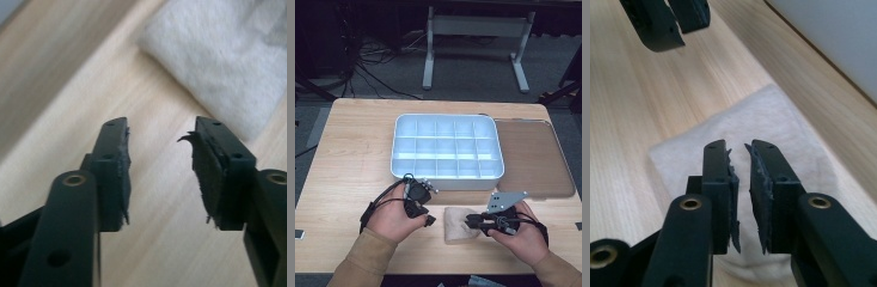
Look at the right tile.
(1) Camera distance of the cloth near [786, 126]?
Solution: About 17.0 cm from the camera.
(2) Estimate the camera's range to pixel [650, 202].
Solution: I'd estimate 14.8 cm.
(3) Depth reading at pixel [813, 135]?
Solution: I'd estimate 16.8 cm.
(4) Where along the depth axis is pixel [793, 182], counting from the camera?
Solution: That's 6.6 cm.
